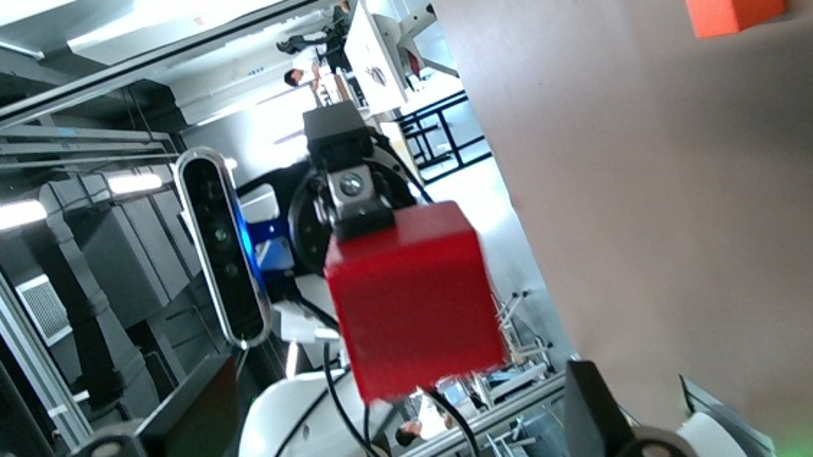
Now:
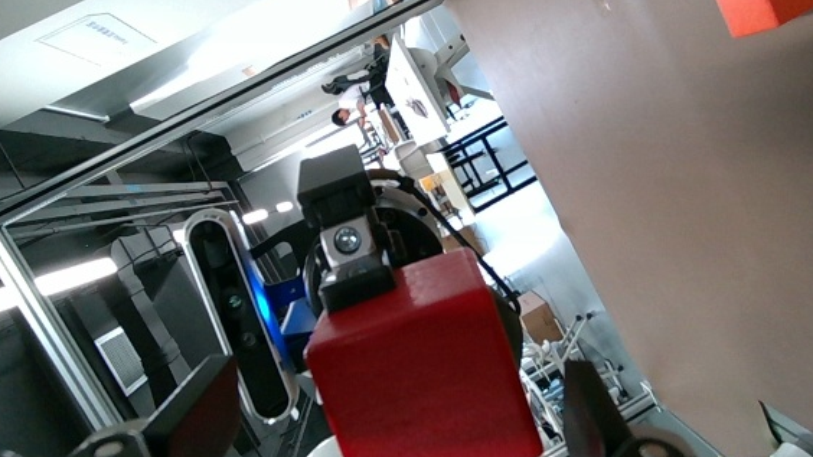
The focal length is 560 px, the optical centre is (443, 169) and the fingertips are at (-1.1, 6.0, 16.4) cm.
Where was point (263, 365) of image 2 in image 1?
[242, 294]
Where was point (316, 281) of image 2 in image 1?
[303, 221]
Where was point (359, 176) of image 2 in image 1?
[362, 130]
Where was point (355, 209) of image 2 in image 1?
[357, 159]
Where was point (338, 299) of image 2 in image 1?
[348, 231]
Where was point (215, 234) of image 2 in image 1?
[208, 171]
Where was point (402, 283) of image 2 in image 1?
[401, 222]
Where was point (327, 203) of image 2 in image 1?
[333, 152]
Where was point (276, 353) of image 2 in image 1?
[255, 284]
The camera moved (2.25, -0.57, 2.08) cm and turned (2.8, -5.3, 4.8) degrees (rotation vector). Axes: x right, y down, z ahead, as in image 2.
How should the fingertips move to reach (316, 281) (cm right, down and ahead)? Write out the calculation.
Match in image 1: (303, 221)
Lens distortion: small
Corrected for the turn = (303, 221) rotated by (-2.8, 5.3, -4.8) degrees = (362, 257)
Shift in x = 362 - 316 = 46 px
Pixels from centre = 362 - 443 = -81 px
Depth = (focal length * move right - pixels from centre * move ahead) / shift = (560 * 2.25 - (-81) * 2.08) / 46 = (1260 - (-168.48)) / 46 = 1428.48 / 46 = 31.1 cm
Right of the camera = (x - centre x) * depth / focal length = (316 - 443) * 31.1 / 560 = -7.1 cm
Down from the camera = (y - centre y) * depth / focal length = (281 - 169) * 31.1 / 560 = 6.2 cm
From the fingertips = (right, down, depth) - fingertips = (-7.1, 6.2, 31.1) - (-1.1, 6.0, 16.4) = (-6.0, 0.2, 14.7) cm
Is that point where the fingertips would close? no
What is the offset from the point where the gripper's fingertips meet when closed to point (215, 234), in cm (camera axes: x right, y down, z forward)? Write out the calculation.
Match in image 1: (208, 171)
Lens distortion: small
Corrected for the turn = (208, 171) rotated by (-2.8, 5.3, -4.8) degrees = (268, 215)
Shift in x = 268 - 215 = 53 px
Pixels from centre = 268 - 443 = -175 px
Depth = (focal length * move right - pixels from centre * move ahead) / shift = (560 * 2.25 - (-175) * 2.08) / 53 = (1260 - (-364)) / 53 = 1624 / 53 = 30.6 cm
Right of the camera = (x - centre x) * depth / focal length = (215 - 443) * 30.6 / 560 = -12.5 cm
Down from the camera = (y - centre y) * depth / focal length = (234 - 169) * 30.6 / 560 = 3.6 cm
From the fingertips = (right, down, depth) - fingertips = (-12.5, 3.6, 30.6) - (-1.1, 6.0, 16.4) = (-11.4, -2.4, 14.2) cm
Is that point where the fingertips would close? no
